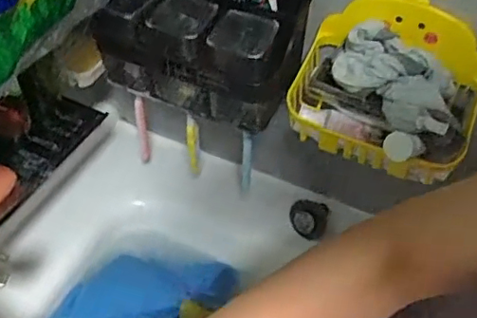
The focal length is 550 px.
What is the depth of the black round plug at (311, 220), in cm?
76.0
